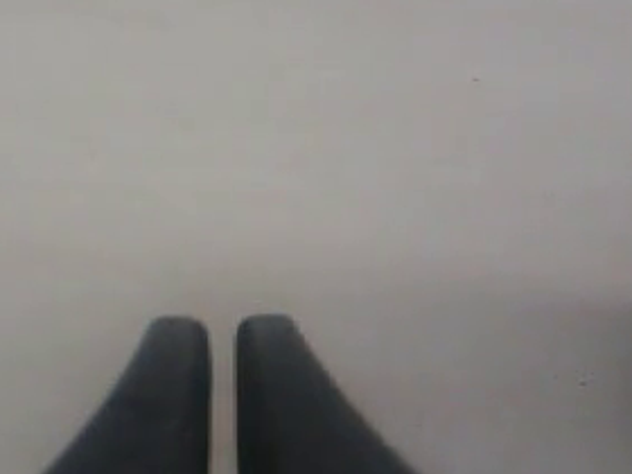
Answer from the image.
Prompt: The spot at pixel 610,461 or the spot at pixel 418,73, farther from camera?
Response: the spot at pixel 418,73

Prompt: Who's closer to the camera, the spot at pixel 389,181 or the spot at pixel 360,21?
Response: the spot at pixel 389,181

Prompt: Distance of the spot at pixel 337,319 from the lens?
Response: about 40 cm

Prompt: how far away is the spot at pixel 450,294 from the camera in this shot
Response: about 42 cm

Prompt: Distance of the spot at pixel 360,21 relative to the spot at pixel 610,461?
Response: about 31 cm

Prompt: Could you estimate how far the spot at pixel 572,432 is from the camera?
Response: about 37 cm

